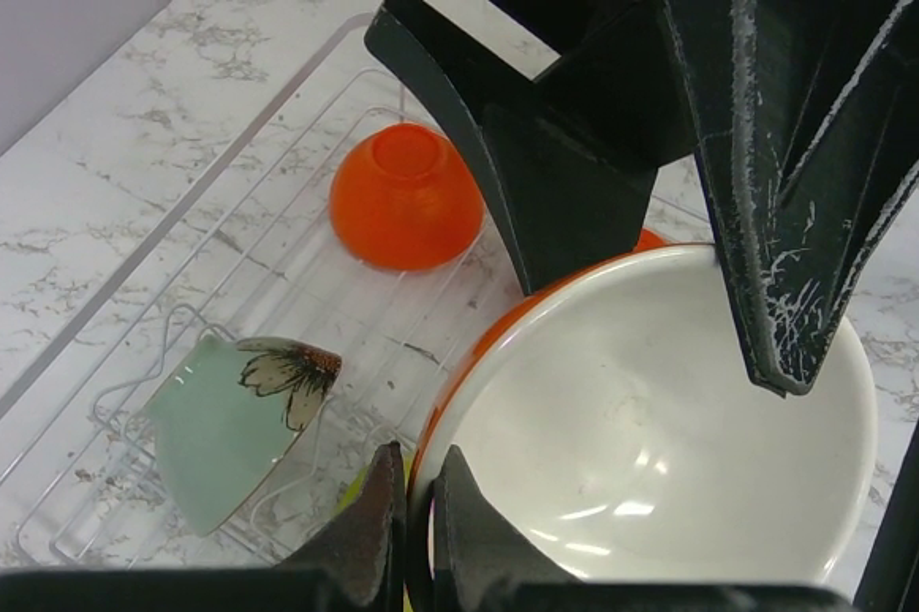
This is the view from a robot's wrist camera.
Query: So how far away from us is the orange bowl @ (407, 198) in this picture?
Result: Roughly 0.399 metres.
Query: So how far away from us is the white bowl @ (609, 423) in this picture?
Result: Roughly 0.168 metres.
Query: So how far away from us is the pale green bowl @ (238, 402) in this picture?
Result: Roughly 0.291 metres.
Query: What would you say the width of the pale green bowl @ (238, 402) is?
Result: Roughly 0.097 metres.
